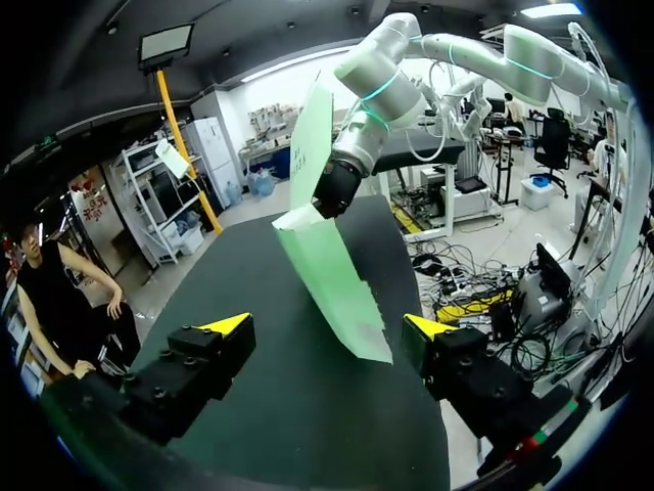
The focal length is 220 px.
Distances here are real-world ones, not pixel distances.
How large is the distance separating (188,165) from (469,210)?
2.013 meters

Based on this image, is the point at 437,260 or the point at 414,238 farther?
the point at 414,238

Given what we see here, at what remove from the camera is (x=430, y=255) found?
57.22 inches

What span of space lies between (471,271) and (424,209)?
2.632 ft

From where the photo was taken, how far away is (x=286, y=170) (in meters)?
4.388

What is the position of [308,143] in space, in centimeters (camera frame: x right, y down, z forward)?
(-2.2, -10.0, 20.9)

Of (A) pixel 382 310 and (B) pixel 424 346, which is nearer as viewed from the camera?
(B) pixel 424 346

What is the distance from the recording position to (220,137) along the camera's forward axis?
3.851m

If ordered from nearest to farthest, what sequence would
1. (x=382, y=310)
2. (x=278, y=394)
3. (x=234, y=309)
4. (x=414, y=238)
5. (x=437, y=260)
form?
(x=278, y=394) < (x=382, y=310) < (x=234, y=309) < (x=437, y=260) < (x=414, y=238)

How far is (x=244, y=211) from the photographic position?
137.61 inches

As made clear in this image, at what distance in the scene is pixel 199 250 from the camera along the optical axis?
2676 mm

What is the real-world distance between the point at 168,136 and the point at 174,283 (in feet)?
8.062

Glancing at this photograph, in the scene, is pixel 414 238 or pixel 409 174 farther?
pixel 409 174

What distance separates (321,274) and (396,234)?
0.417 metres

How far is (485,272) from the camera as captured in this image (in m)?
1.161

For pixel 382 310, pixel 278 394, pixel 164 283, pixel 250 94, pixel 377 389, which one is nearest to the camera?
pixel 377 389

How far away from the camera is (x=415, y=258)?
1475mm

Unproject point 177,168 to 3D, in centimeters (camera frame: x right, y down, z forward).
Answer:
(-76.3, -36.1, 84.8)

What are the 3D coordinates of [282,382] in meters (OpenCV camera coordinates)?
(-0.070, 0.216, 0.271)

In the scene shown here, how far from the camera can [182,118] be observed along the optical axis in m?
3.494

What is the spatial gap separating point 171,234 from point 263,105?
3533 mm

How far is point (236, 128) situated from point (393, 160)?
4.549 meters

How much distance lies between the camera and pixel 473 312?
92.0 cm
